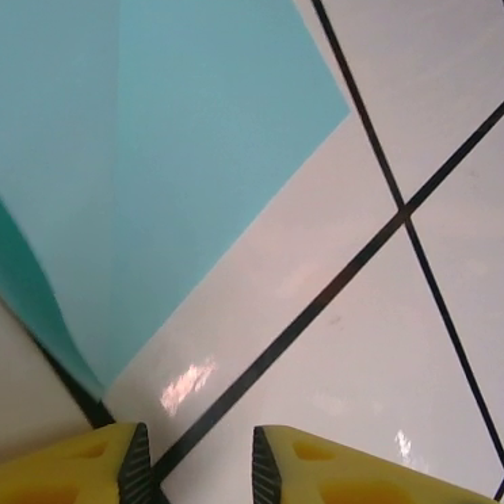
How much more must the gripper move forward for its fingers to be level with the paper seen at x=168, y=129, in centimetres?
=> 3.6
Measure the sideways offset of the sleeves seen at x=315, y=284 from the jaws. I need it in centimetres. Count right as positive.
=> can't see any sleeves
